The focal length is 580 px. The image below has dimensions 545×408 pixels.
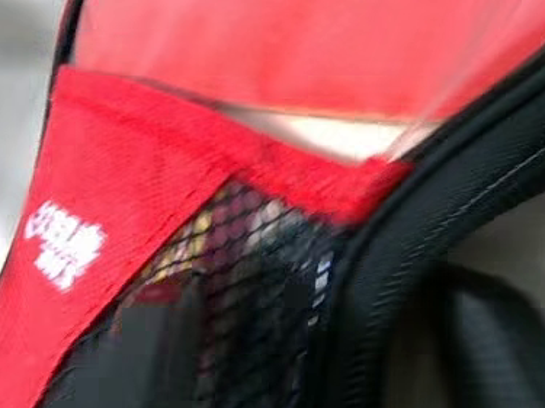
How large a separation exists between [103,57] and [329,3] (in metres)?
0.08

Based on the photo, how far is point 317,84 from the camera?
114 millimetres

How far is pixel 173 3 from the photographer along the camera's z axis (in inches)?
5.86

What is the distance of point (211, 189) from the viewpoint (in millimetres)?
103

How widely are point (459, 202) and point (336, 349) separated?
26mm

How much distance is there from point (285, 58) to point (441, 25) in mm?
37

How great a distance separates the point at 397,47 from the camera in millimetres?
100

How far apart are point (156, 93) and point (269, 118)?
0.082 feet

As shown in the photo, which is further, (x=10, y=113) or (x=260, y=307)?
(x=10, y=113)

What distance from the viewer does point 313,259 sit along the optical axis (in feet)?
0.28

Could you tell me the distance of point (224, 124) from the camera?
106 millimetres

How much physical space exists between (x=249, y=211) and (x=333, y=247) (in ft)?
0.07

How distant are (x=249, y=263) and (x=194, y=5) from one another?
0.08 meters

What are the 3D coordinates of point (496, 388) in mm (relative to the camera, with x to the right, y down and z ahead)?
(26, 22, 66)

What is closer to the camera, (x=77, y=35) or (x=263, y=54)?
(x=263, y=54)

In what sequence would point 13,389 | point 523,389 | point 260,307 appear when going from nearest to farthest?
point 523,389
point 260,307
point 13,389

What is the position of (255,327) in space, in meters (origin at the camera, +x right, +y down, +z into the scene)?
(-0.003, 0.019, 0.089)

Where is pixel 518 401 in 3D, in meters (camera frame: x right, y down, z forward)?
(0.028, 0.022, 0.064)

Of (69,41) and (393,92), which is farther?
(69,41)

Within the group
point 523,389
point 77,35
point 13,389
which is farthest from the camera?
point 77,35

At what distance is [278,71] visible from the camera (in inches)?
4.68

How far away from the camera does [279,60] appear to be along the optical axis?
4.72 inches

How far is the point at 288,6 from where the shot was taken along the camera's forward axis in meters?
0.12
